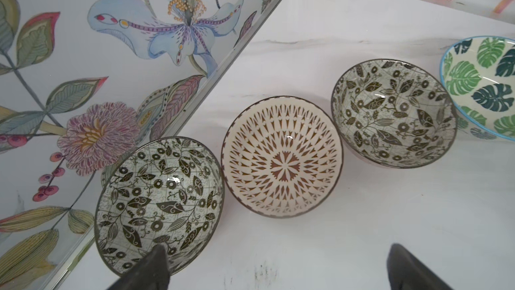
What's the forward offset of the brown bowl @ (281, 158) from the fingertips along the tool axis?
0.151 meters.
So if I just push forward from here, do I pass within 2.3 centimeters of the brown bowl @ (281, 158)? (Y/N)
N
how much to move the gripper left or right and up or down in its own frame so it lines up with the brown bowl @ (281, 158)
Right 0.002 meters / down 0.052 meters.
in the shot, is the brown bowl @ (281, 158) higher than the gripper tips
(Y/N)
Y.
